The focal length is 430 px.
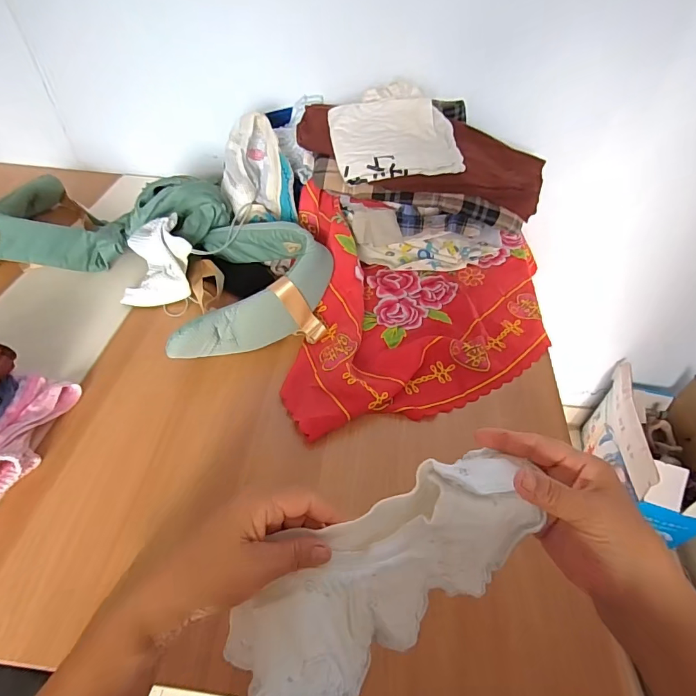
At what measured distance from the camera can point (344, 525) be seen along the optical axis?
1.002 feet

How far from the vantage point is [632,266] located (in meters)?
1.054

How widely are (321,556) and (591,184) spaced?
1100 millimetres

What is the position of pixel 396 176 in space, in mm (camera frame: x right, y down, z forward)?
(72, -249, 631)

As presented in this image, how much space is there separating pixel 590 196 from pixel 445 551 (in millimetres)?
1062

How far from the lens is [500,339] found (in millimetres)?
607

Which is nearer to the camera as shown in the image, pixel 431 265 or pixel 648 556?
pixel 648 556

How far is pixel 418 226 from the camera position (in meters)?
0.658

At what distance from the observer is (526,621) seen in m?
0.368

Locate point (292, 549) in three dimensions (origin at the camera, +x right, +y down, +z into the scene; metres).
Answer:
(-0.037, 0.136, 0.285)

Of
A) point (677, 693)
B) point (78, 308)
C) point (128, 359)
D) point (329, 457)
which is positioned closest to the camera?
point (677, 693)

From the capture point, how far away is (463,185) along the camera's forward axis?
2.105 ft

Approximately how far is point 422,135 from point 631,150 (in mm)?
571

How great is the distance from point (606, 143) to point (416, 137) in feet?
1.849

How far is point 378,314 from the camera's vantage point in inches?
25.13

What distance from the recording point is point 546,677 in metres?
0.342

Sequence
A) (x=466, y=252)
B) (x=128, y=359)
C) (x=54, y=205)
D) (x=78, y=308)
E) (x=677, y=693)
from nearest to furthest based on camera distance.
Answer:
1. (x=677, y=693)
2. (x=128, y=359)
3. (x=78, y=308)
4. (x=466, y=252)
5. (x=54, y=205)

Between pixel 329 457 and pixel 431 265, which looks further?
pixel 431 265

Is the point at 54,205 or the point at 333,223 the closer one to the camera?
the point at 333,223

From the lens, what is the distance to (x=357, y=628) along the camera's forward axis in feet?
0.970

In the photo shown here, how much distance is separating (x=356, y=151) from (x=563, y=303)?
886mm

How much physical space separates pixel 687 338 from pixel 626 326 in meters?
0.145

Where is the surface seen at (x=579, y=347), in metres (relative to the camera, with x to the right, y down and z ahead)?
(0.688, -0.002, 1.254)
